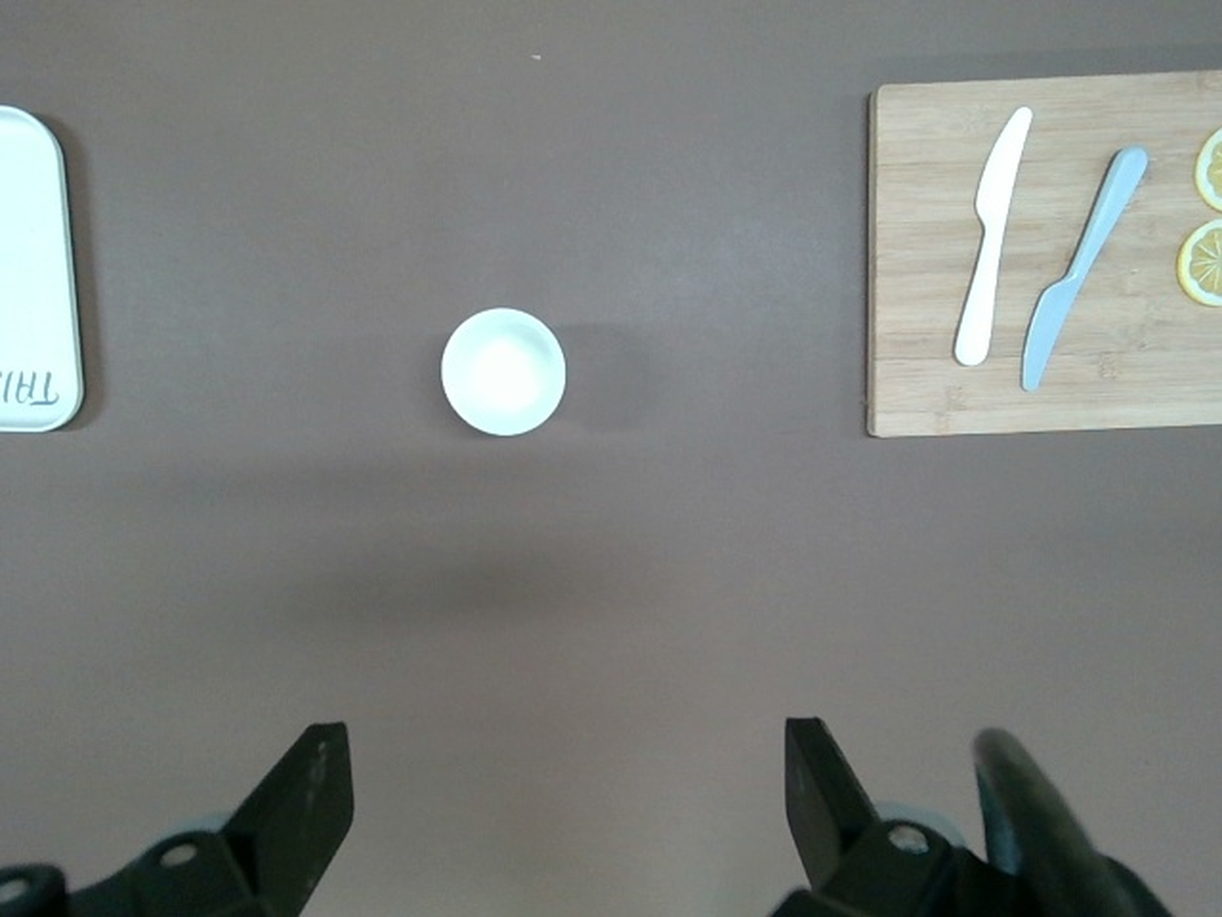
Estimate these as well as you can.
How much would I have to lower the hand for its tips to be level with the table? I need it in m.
about 0.380 meters
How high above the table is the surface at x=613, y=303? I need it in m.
about 0.000 meters
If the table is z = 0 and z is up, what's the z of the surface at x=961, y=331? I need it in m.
about 0.015 meters
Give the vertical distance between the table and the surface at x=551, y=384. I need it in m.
about 0.054 meters
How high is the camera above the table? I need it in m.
about 0.534 meters
